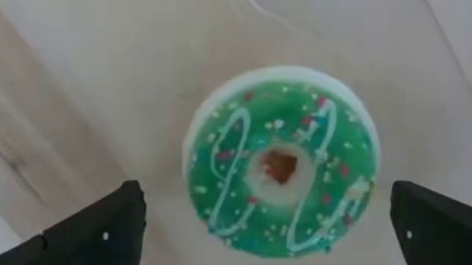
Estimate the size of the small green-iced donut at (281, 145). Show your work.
True size ≈ 4.8 cm
Edges: (184, 161), (377, 161)
Size in the image = 377 - 184 = 193 px
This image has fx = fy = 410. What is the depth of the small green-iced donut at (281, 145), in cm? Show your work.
Depth = focal length · true size / size in the image = 410 · 4.8 / 193 = 10.2 cm
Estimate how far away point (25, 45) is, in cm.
10.9
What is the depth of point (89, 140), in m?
0.12
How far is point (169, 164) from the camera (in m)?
0.12
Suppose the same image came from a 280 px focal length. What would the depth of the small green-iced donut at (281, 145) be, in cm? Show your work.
Depth = focal length · true size / size in the image = 280 · 4.8 / 193 = 7.0 cm
